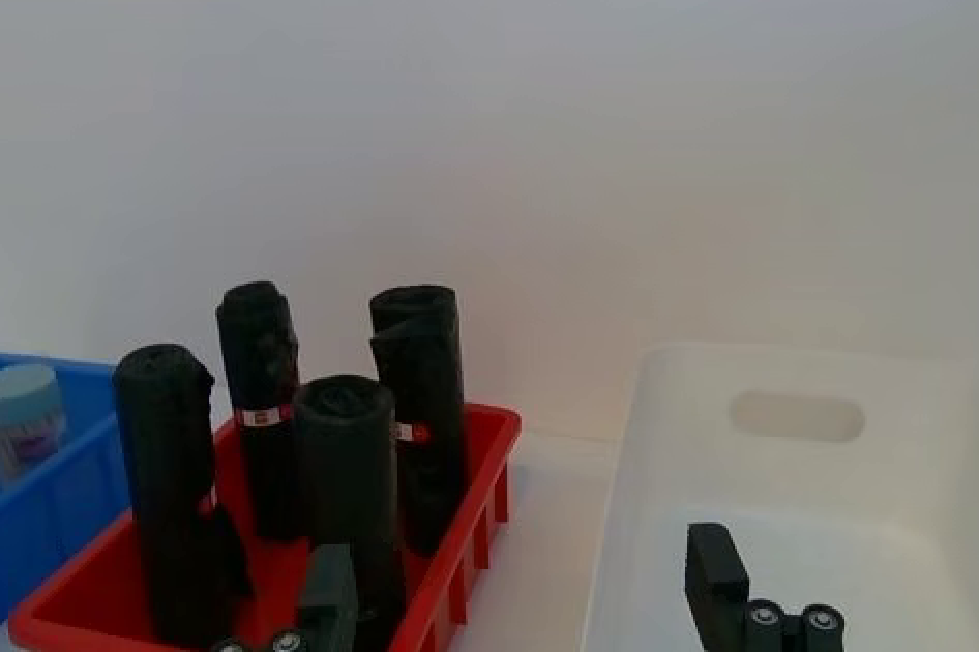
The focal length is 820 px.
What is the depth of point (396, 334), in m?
0.424
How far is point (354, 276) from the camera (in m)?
0.624
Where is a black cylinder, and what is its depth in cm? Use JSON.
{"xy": [342, 412], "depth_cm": 33.4}
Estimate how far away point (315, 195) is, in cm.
60.7
